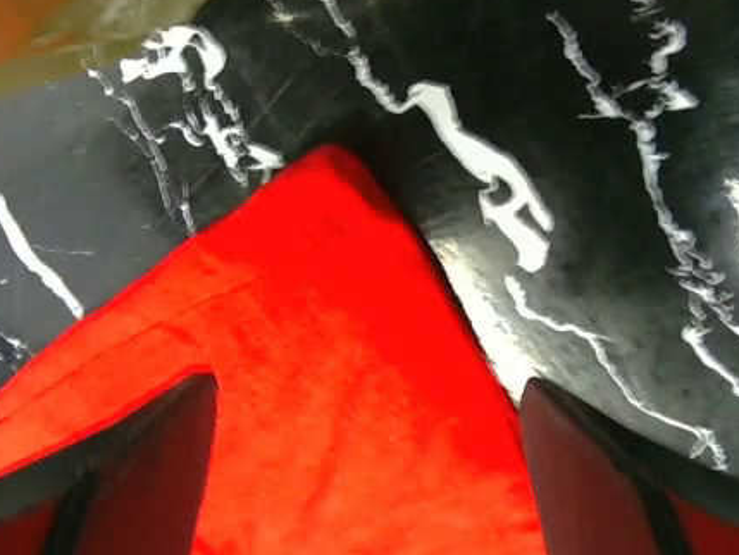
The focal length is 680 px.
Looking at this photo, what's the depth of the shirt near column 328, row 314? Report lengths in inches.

7.5 in

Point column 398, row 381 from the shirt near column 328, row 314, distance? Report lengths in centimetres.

2.8 cm

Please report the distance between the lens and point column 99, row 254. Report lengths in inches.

8.3 in

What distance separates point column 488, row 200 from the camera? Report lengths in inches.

6.3 in

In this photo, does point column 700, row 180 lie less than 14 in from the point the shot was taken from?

Yes

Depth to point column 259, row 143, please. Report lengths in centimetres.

17.5 cm

